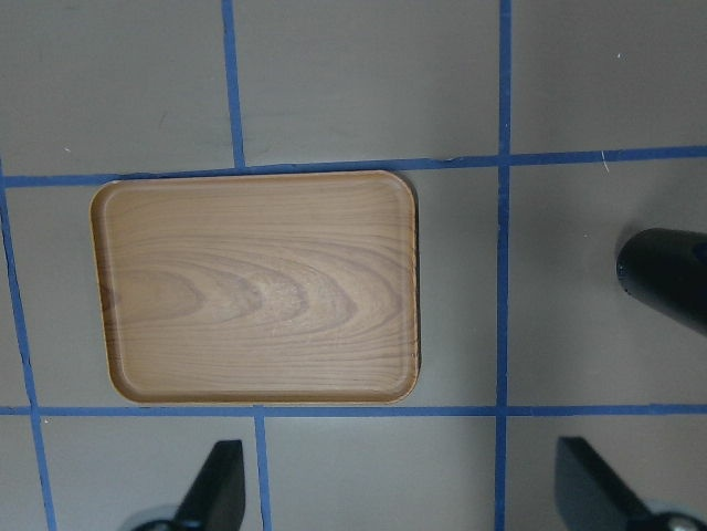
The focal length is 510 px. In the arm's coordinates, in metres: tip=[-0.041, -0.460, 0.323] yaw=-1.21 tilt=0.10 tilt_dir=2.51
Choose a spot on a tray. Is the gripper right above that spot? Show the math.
Tray: at (266, 288)
Going straight down, the gripper lands at: (400, 272)
Gap right in the image: about -0.128 m
Gap up in the image: about -0.016 m
Image right, in the arm's axes = (cos(yaw), sin(yaw)) = (cos(-1.21), sin(-1.21)) = (0.353, -0.936)
Image up, in the arm's axes = (-sin(yaw), cos(yaw)) = (0.936, 0.353)
Move = gap right * image right + gap up * image up = -0.128 * (0.353, -0.936) + (-0.016) * (0.936, 0.353) = (-0.060, 0.114) m
Target = tip + move = (-0.041, -0.460) + (-0.060, 0.114) = (-0.101, -0.346) m
Length of the move = sqrt((-0.060)^2 + 0.114^2) = 0.129 m
Lined up (within 0.02 m)? 0.129 >= 0.02, so no
